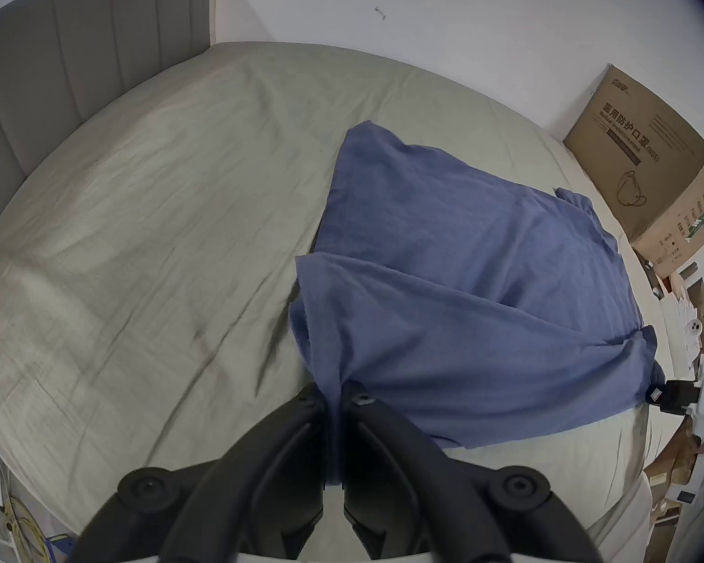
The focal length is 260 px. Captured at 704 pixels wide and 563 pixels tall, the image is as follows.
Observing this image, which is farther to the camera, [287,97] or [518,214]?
[287,97]

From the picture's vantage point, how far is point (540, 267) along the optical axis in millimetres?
259

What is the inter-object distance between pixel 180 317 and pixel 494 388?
241 mm

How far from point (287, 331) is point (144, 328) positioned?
0.106 m

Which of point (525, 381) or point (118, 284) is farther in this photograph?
point (525, 381)

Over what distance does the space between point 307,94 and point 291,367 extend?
0.426 m

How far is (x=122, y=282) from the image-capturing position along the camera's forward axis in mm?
151

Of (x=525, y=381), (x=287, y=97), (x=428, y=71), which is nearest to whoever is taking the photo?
(x=525, y=381)

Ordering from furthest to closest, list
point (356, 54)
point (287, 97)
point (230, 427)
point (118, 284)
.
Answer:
point (356, 54)
point (287, 97)
point (118, 284)
point (230, 427)

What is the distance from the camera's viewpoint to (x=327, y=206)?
23.1 centimetres

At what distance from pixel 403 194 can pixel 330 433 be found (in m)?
0.237

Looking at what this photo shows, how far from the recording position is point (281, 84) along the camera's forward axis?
372mm

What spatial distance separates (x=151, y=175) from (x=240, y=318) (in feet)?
0.671

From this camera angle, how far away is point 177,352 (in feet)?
0.464

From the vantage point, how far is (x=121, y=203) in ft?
0.604

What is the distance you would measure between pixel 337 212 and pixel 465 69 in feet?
3.062

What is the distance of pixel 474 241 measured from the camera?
25.0 cm

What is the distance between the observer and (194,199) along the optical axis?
8.05 inches

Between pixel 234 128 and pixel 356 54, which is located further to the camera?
pixel 356 54

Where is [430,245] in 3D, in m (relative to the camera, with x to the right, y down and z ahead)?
(0.072, -0.033, 0.231)

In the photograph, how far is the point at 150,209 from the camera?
0.618ft

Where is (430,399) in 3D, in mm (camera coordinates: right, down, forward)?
(56, 83, 165)

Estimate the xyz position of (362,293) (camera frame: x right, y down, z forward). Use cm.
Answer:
(0.8, 0.9, 18.6)
